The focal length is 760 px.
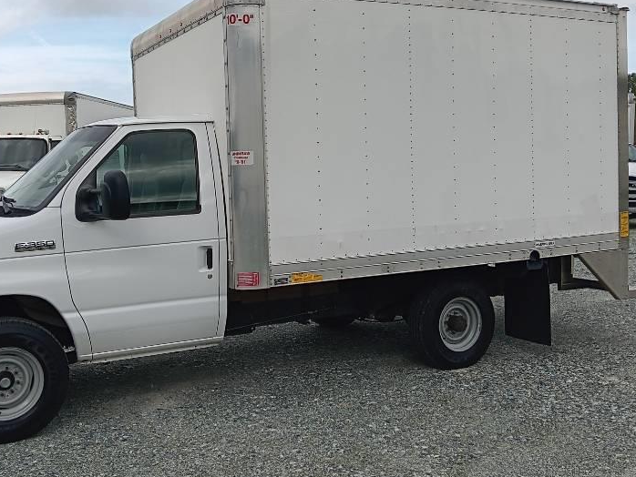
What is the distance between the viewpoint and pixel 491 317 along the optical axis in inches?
286

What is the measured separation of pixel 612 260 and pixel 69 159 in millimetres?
5335

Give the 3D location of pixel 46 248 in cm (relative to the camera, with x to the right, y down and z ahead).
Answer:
(-192, 8, 531)

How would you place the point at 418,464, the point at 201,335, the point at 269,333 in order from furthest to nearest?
1. the point at 269,333
2. the point at 201,335
3. the point at 418,464

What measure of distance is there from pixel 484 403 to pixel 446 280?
4.16 ft

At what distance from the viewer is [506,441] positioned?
5372mm

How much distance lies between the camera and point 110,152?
5.58 meters

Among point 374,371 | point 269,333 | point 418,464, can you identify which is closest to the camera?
point 418,464

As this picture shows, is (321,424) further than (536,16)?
No

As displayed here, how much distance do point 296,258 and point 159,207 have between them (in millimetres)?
1134

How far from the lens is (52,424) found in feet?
18.6

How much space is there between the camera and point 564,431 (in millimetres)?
5571

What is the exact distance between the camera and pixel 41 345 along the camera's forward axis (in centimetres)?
526

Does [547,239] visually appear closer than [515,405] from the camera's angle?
No

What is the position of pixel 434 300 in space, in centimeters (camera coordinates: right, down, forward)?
(103, 55, 692)

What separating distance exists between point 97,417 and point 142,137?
7.13 feet

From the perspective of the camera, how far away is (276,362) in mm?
7361

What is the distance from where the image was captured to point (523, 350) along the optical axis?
308 inches

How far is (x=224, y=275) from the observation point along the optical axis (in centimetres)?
593

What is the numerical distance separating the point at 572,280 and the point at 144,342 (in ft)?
14.6

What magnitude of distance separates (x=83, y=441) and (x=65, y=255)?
132 centimetres

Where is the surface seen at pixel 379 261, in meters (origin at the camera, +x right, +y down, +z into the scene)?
(0.50, 0.19, 6.37)

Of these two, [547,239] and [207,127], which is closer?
[207,127]
